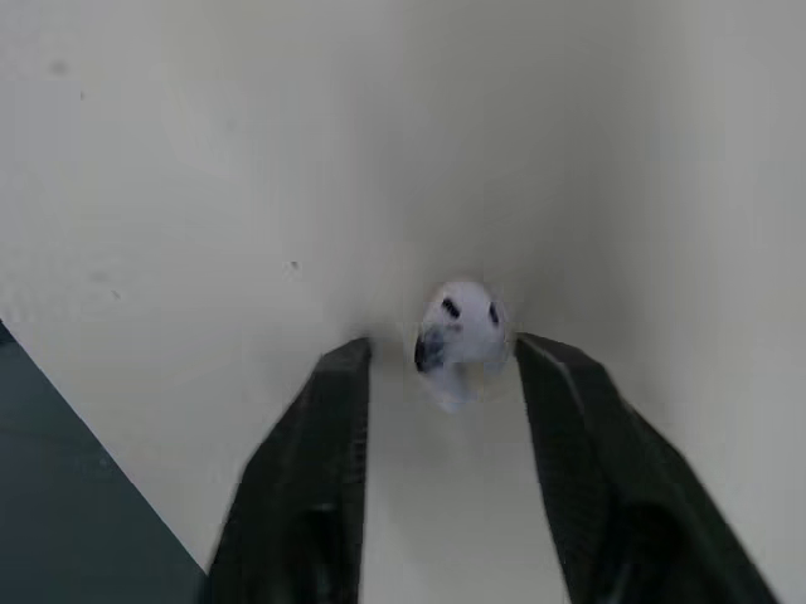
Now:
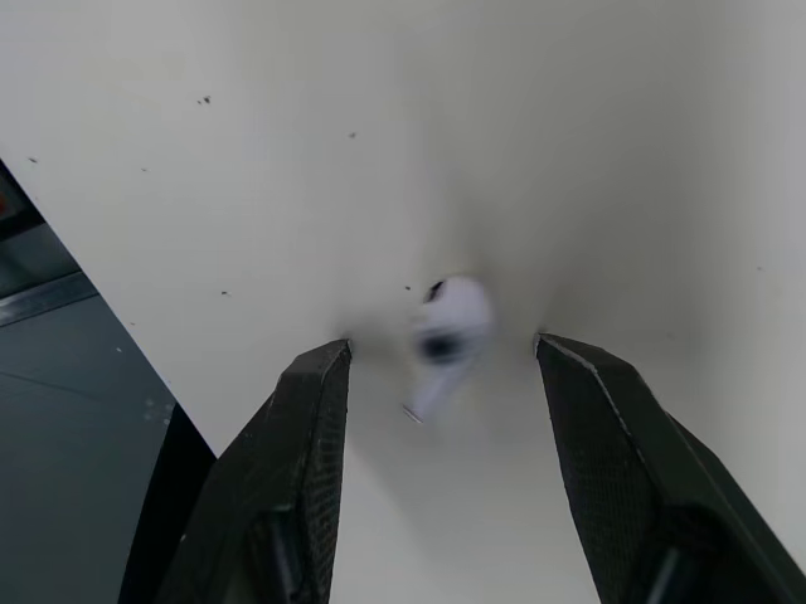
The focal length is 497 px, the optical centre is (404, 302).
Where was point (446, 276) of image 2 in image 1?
moved
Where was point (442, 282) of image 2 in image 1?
moved
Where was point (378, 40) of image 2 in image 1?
out of view
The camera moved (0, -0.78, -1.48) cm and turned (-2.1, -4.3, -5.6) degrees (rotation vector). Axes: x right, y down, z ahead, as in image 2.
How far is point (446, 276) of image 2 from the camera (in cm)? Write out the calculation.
Same point in image 1: it moved, so can't triangulate
Depth ≈ 9.5 cm
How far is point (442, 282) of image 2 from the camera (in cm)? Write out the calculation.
Same point in image 1: it moved, so can't triangulate
Depth ≈ 9.6 cm
